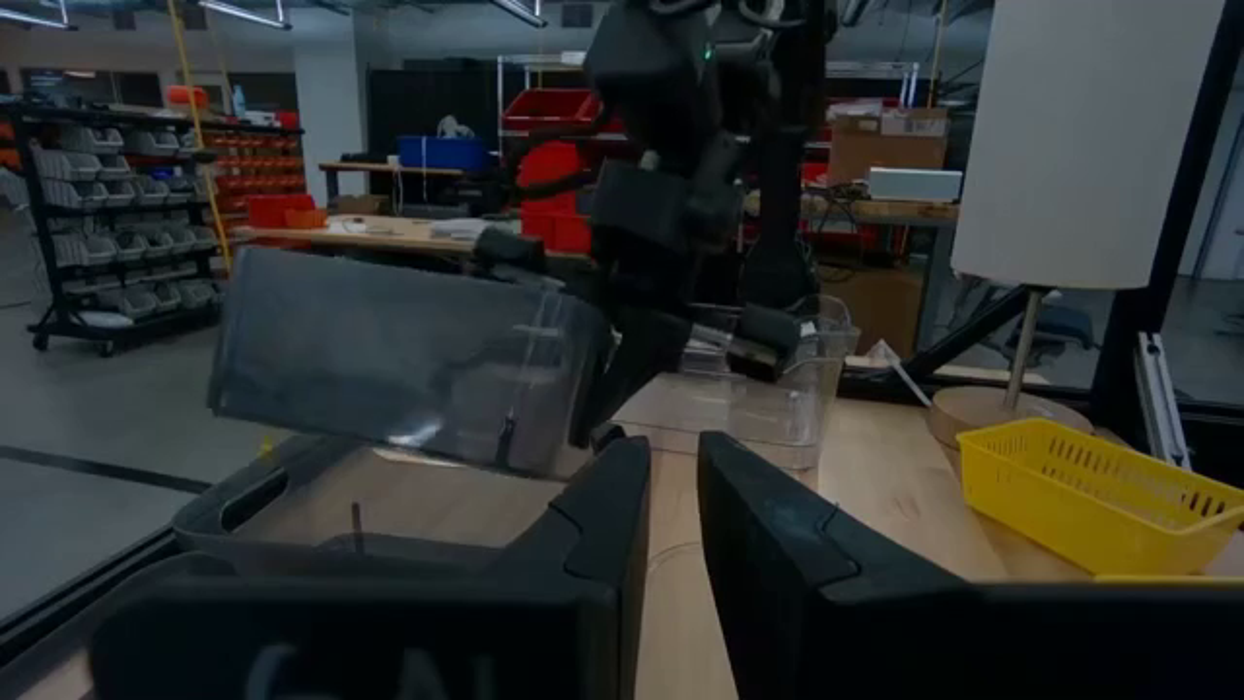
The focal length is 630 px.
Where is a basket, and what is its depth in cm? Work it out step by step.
Position in the image: (399, 370)
Opposite edges: (222, 319), (585, 389)
Span in pixels = √((585 - 222)² + (389 - 319)²) = 370 px
Actual span ≈ 16.5 cm
Distance from the camera = focal length · actual span / span in pixels = 630 · 16.5 / 370 = 28.1 cm
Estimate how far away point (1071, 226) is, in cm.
56.3
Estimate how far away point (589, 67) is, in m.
0.306
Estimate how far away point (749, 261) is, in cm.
67.5
